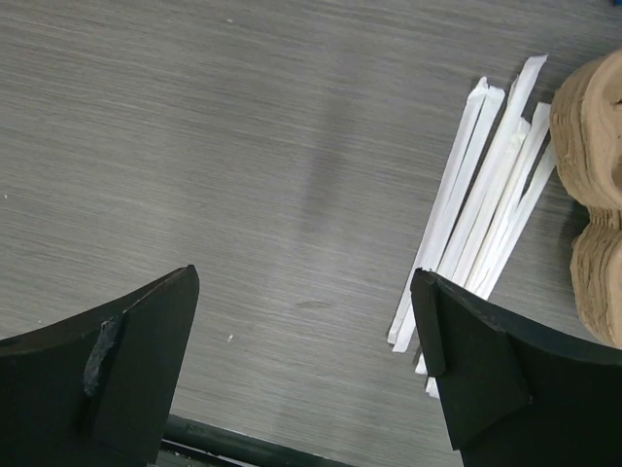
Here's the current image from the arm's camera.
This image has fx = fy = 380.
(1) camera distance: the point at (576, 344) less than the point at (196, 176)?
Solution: Yes.
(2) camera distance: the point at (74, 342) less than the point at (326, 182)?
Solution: Yes.
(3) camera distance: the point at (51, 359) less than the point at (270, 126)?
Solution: Yes.
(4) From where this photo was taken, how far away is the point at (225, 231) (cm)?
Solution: It's about 34.7 centimetres away.
